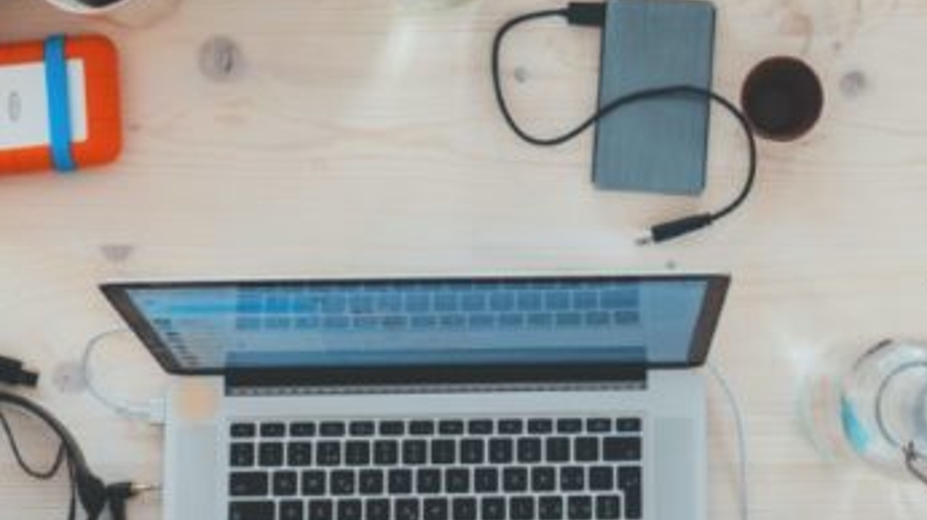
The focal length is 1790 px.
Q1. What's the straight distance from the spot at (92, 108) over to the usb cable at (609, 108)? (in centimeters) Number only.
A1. 33.4

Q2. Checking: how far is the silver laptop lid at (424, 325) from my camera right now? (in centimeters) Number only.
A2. 106.1

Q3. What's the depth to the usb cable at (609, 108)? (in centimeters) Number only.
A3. 117.4

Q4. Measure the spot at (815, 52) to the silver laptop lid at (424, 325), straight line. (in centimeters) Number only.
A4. 32.2

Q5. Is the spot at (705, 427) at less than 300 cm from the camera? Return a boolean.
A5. true

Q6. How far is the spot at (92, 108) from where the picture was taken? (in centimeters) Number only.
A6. 115.8

